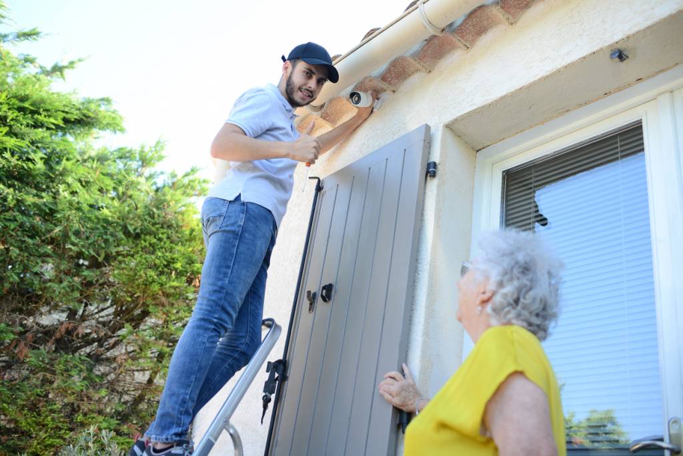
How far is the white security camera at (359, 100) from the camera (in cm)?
298.4
